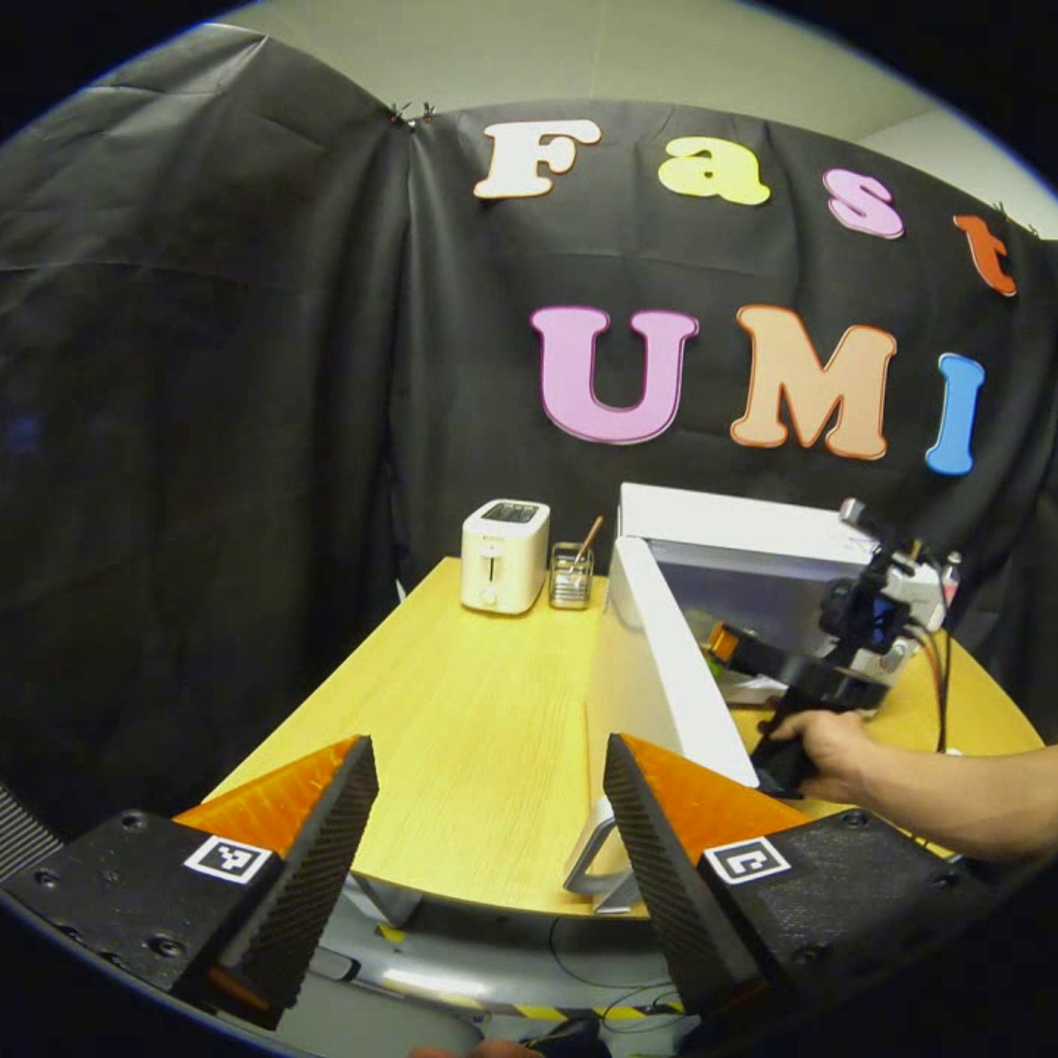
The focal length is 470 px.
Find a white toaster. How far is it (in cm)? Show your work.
Location: (504, 531)
Edges: (461, 554), (545, 558)
Size in the image = sqrt((545 - 461)^2 + (558 - 554)^2) = 84 px
Actual size ≈ 12.8 cm
Distance from the camera = focal length * actual size / size in the image = 470 * 12.8 / 84 = 71.6 cm
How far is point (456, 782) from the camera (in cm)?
39.4
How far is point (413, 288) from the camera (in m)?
0.79
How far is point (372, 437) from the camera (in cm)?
85.2
